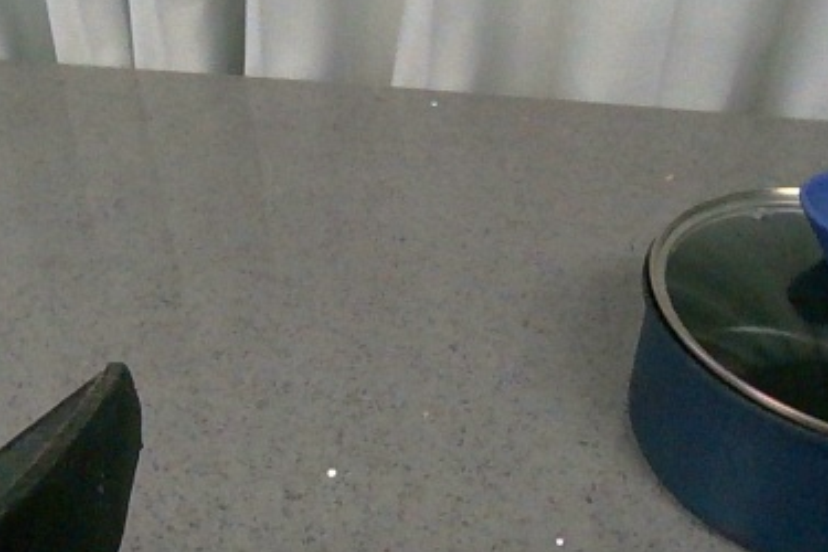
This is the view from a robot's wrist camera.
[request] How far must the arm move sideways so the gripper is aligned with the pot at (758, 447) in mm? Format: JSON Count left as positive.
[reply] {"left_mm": -125}
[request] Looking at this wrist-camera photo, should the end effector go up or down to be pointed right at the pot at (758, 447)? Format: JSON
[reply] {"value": "down"}
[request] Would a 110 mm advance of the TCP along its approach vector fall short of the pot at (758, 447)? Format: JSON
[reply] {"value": true}
